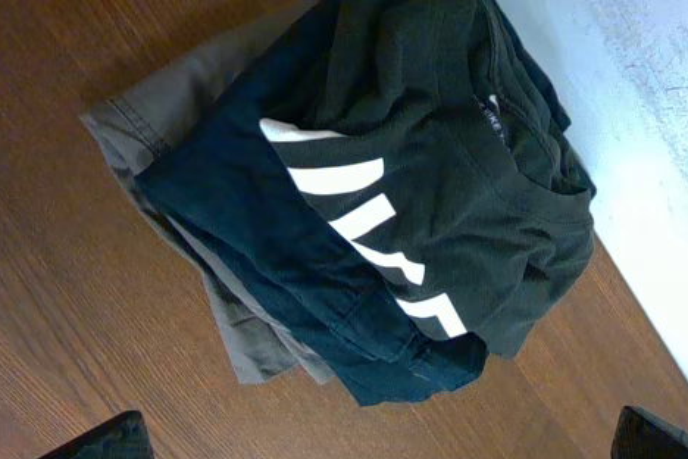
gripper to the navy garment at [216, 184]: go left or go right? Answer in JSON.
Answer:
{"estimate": "left"}
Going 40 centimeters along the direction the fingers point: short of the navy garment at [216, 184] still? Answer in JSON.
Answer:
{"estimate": false}
